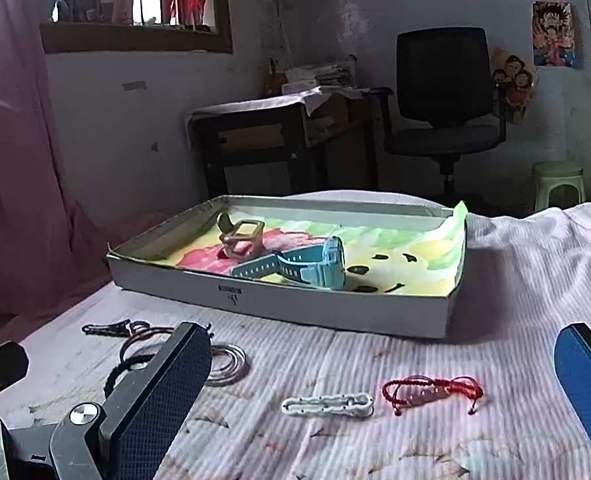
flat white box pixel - (310, 300)
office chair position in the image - (447, 108)
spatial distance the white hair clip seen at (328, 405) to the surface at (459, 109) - 1.823 metres
